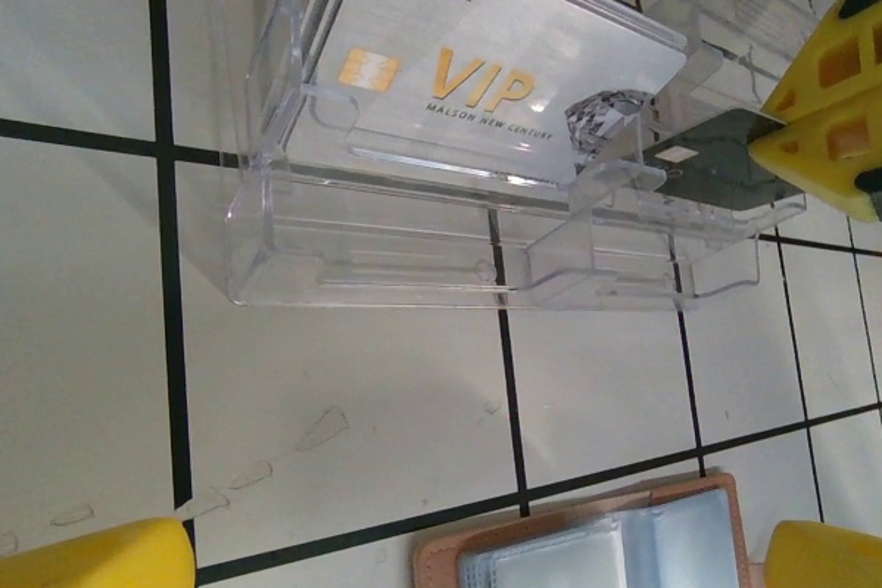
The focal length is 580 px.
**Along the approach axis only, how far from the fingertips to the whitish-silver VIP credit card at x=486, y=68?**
Around 2.9 inches forward.

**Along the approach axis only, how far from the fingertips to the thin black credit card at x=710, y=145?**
Around 4.4 inches forward.

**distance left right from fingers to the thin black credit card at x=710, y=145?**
Approximately 2.8 inches to the right.

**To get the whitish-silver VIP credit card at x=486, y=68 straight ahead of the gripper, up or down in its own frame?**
Shift up.

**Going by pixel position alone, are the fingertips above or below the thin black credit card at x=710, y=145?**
In the image, the fingertips are below the thin black credit card at x=710, y=145.

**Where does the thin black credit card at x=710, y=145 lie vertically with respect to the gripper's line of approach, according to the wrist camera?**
Looks like 1.8 inches up.

